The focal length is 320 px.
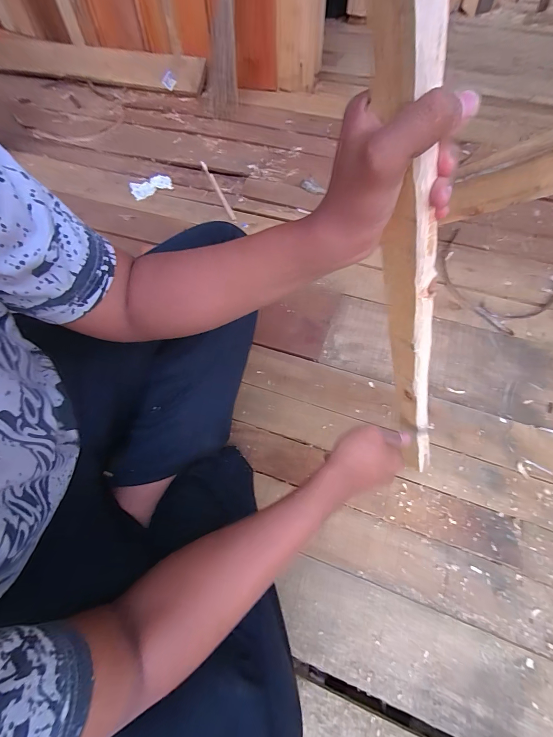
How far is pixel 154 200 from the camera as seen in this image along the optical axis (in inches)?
37.13

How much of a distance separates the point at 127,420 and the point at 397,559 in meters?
0.436

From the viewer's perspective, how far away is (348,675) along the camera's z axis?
0.412 metres

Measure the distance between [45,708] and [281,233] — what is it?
0.341m

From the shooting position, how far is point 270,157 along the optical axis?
41.03 inches

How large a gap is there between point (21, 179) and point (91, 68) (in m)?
1.645

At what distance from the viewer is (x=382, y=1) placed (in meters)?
0.167

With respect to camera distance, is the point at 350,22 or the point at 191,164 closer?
the point at 191,164

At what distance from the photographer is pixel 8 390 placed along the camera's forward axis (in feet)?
0.831

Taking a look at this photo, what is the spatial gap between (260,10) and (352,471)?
1.617 meters

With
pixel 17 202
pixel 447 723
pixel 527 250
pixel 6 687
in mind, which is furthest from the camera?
pixel 527 250

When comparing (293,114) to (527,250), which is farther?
(293,114)

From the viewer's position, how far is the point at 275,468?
548 mm

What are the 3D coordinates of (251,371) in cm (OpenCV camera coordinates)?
(-5.0, 0.7, 63.9)

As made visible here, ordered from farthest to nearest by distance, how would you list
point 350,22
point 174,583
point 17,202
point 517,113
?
1. point 350,22
2. point 517,113
3. point 174,583
4. point 17,202

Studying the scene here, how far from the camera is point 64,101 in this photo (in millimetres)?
1267

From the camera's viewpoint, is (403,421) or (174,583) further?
(403,421)

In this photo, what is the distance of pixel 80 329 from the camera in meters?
0.341

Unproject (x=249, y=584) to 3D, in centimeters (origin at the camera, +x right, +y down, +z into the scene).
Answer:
(-2.6, 20.3, 30.4)

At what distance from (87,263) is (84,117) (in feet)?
4.503

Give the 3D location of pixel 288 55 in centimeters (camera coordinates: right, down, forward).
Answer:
(4.7, -122.3, 126.1)

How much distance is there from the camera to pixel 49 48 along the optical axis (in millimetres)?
1360

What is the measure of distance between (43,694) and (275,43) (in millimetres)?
1762
